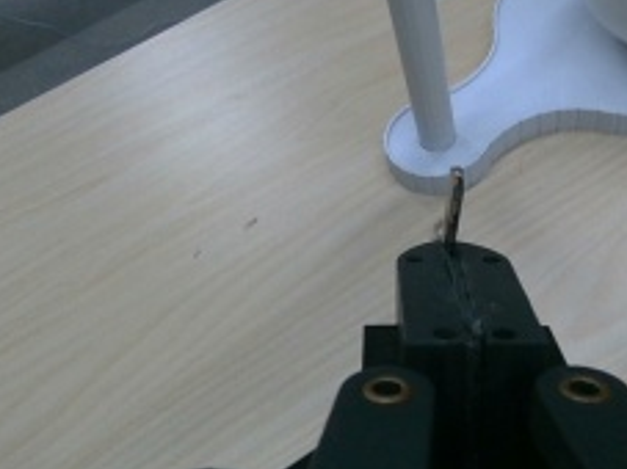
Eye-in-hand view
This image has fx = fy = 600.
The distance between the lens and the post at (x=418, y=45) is 26.0 cm.
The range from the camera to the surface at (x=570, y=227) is 28.0 cm.
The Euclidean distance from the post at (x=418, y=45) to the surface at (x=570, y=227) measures 11.4 cm.
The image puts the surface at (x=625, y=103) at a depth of 29.4 cm.
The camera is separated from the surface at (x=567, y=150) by 30.6 cm.
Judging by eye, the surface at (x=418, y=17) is 24.9 cm from the camera.
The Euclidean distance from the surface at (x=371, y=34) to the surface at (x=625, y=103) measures 17.5 cm.
